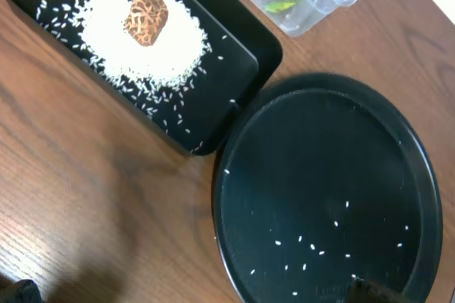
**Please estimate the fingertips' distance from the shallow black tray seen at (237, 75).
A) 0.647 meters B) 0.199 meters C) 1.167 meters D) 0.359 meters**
D

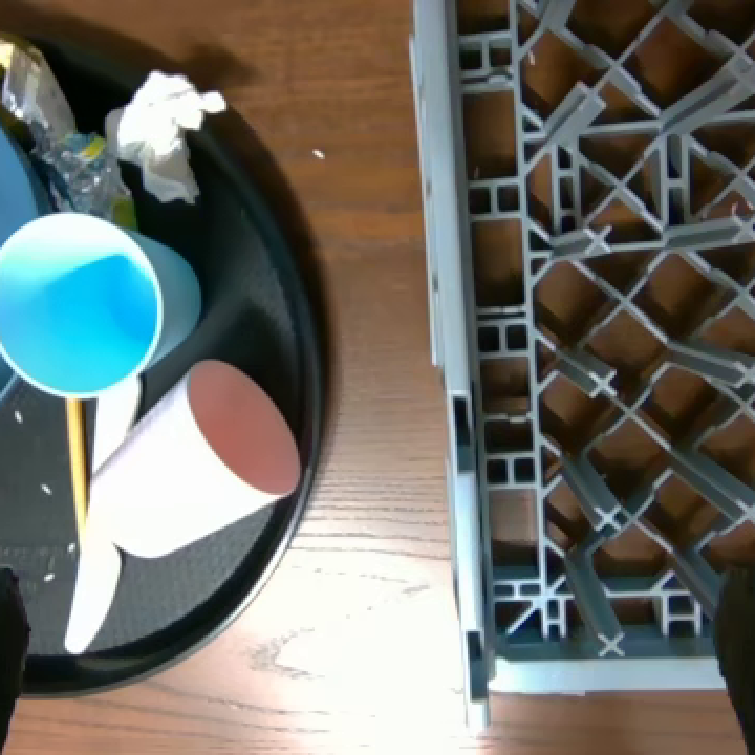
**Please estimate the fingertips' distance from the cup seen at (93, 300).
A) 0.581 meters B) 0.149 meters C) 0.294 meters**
C

